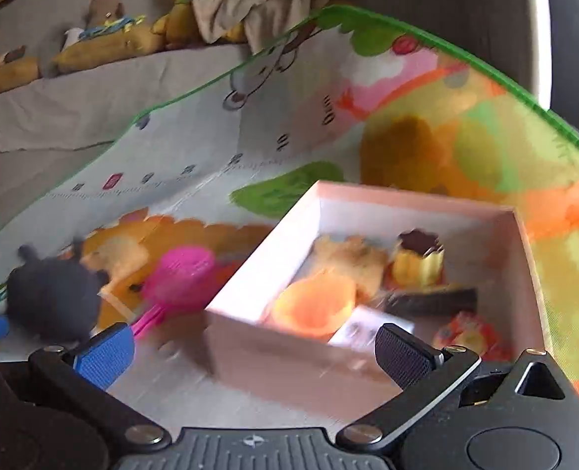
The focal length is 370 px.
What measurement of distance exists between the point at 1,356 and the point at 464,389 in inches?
13.13

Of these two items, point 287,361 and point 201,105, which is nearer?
point 287,361

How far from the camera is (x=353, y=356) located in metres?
0.17

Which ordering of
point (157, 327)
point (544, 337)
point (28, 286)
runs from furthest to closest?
point (157, 327)
point (28, 286)
point (544, 337)

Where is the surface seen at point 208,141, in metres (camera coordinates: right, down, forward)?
(-0.161, -0.190, 0.721)

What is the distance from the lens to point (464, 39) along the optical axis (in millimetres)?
897

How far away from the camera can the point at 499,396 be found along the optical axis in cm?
6.5

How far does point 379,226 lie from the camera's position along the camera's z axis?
342 mm

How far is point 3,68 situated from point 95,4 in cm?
60.6

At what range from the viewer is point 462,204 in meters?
0.30

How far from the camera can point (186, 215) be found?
0.46m

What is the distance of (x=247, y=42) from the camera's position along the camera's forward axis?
3.181 feet

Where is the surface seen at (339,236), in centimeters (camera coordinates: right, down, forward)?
(4.9, 0.1, 36.5)

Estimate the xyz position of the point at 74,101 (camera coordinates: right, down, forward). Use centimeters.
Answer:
(-80.0, -51.1, 116.5)

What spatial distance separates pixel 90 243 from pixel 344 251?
0.30 metres

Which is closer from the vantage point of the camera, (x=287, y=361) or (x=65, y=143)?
(x=287, y=361)

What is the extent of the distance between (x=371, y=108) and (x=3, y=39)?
77.48 inches

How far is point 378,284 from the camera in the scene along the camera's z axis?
293 mm

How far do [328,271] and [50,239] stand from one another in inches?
22.51

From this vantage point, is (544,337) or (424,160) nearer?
(544,337)

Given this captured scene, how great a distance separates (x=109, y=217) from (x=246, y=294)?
0.49 m

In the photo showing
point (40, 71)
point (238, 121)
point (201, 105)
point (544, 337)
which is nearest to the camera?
point (544, 337)

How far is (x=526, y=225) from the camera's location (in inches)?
12.47
